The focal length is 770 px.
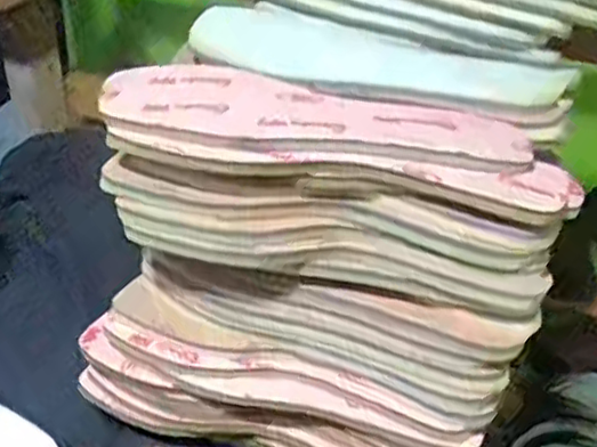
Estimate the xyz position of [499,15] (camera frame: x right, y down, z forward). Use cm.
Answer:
(14.4, -14.9, 55.7)

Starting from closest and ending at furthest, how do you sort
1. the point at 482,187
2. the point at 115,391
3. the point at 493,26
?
the point at 482,187
the point at 115,391
the point at 493,26

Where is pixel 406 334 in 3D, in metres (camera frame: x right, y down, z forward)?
(0.062, 0.064, 0.447)

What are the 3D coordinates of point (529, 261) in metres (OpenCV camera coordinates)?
(0.122, 0.020, 0.413)

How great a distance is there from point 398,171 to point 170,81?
0.154m

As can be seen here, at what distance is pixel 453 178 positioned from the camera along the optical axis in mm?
401

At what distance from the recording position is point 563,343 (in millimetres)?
1092

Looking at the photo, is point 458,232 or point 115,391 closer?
point 458,232

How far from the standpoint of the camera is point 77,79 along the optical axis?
0.994 metres

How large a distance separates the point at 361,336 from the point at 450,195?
10.5 cm

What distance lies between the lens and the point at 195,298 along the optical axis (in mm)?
481

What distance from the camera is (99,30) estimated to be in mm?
1104

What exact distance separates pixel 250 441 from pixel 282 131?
214 millimetres

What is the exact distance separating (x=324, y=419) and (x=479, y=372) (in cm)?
9.9

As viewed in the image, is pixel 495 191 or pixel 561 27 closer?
pixel 495 191

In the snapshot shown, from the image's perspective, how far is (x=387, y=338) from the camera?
451 millimetres

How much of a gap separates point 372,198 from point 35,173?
0.555 metres

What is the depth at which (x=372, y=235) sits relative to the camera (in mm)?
429

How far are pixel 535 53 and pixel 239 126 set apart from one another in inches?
10.32

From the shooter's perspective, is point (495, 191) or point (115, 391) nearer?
point (495, 191)

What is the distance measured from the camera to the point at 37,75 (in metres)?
0.949

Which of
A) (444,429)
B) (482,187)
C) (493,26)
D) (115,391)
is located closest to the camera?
(482,187)

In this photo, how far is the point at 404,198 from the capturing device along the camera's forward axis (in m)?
0.414
